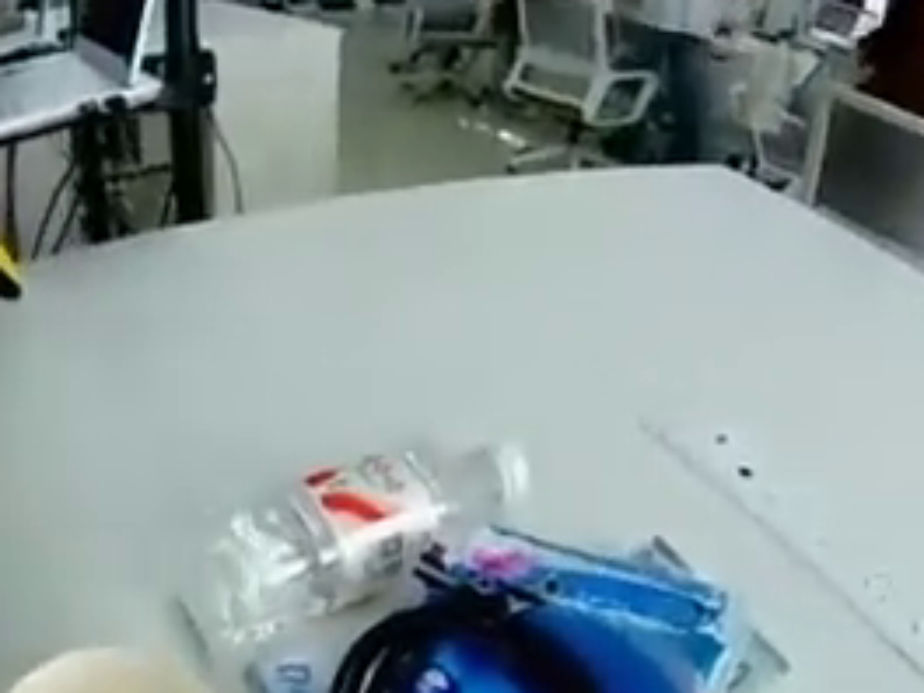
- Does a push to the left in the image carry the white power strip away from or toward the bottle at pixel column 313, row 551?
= toward
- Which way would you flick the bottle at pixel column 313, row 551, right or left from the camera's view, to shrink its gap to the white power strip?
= right
